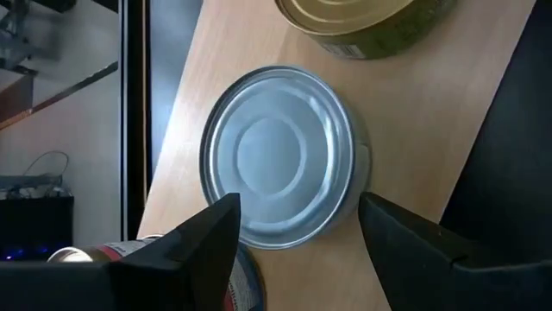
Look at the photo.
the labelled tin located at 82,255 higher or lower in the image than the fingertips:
Lower
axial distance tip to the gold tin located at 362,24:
2.9 cm
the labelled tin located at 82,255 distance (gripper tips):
9.6 cm
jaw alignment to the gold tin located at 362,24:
Right: 2.4 cm; up: 6.8 cm
